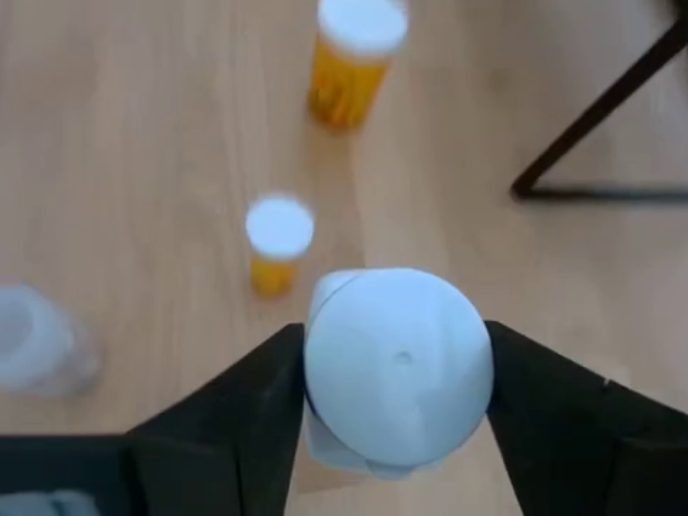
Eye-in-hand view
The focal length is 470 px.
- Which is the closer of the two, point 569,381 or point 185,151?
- Point 569,381.
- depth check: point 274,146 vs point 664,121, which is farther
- Point 664,121.
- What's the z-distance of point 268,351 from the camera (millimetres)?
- Roughly 86 mm.
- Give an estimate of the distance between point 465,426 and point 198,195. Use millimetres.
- Roughly 194 mm.
